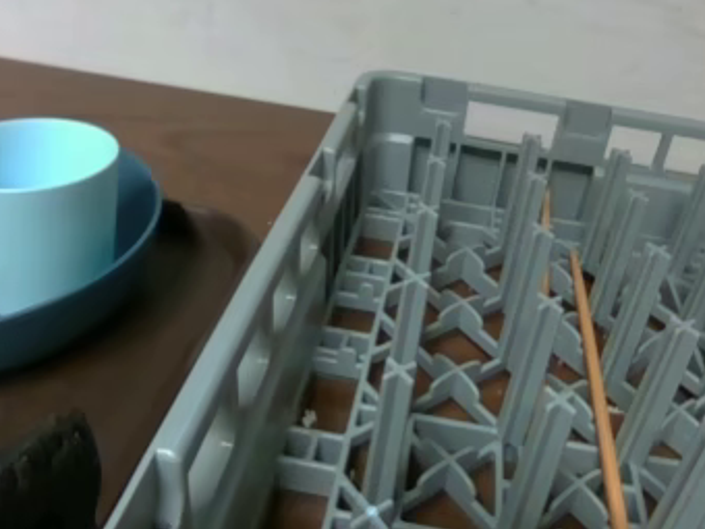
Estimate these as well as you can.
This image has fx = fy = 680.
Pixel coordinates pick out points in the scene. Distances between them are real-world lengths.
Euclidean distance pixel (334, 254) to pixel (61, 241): 5.2 in
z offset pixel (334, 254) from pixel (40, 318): 2.6 in
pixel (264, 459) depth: 10.3 in
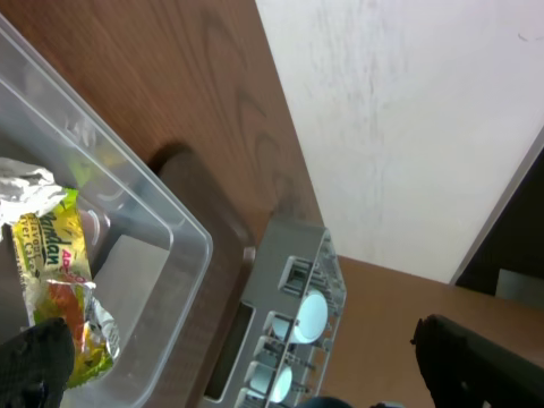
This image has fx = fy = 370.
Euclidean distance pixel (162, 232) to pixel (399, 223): 28.4 in
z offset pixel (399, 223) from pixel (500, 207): 6.0 in
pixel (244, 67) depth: 18.5 in
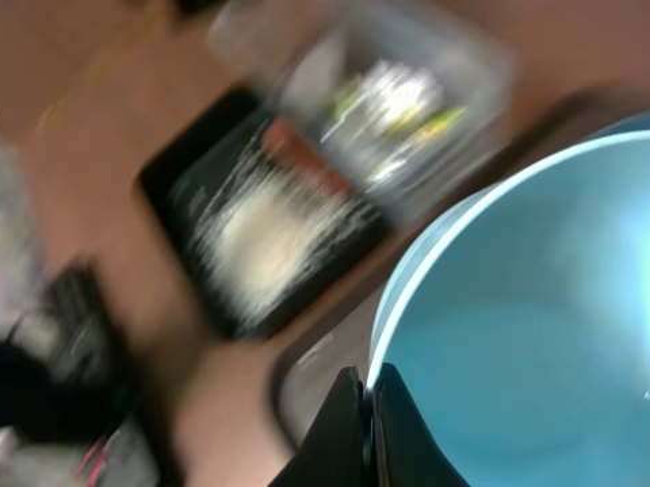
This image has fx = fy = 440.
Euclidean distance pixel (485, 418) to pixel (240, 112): 19.3 in
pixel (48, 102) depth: 29.8 in
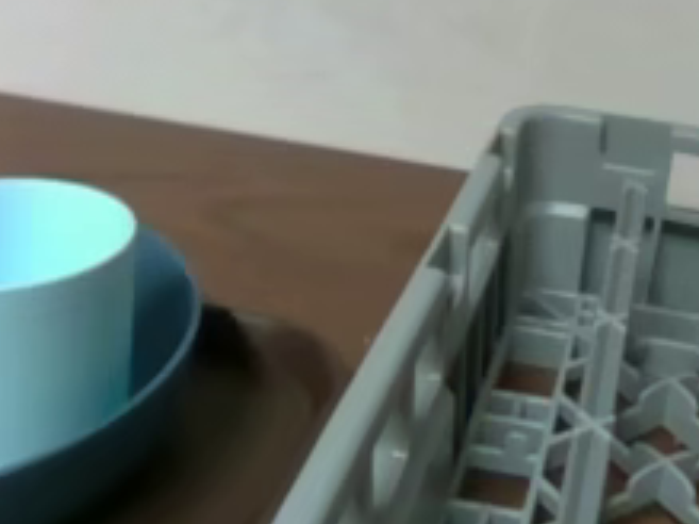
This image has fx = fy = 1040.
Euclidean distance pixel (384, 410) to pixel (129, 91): 18.4 in
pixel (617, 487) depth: 13.9 in
